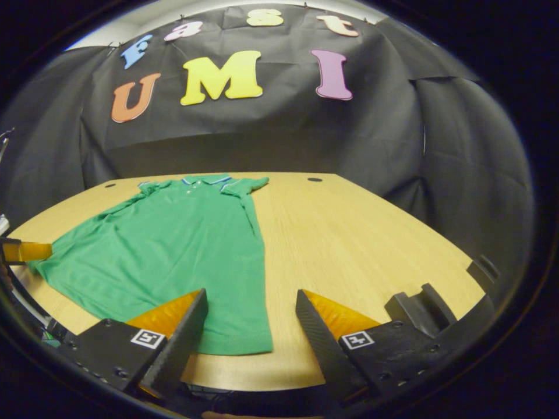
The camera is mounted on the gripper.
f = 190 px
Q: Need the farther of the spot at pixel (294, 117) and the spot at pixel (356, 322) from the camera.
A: The spot at pixel (294, 117).
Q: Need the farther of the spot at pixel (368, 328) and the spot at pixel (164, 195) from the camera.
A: The spot at pixel (164, 195).
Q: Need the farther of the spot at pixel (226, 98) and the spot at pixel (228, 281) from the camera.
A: The spot at pixel (226, 98).
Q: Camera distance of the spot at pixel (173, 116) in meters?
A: Roughly 0.610 meters.
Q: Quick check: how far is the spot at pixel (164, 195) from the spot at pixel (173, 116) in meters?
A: Roughly 0.474 meters.
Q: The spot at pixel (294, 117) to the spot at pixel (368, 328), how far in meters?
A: Roughly 0.743 meters.
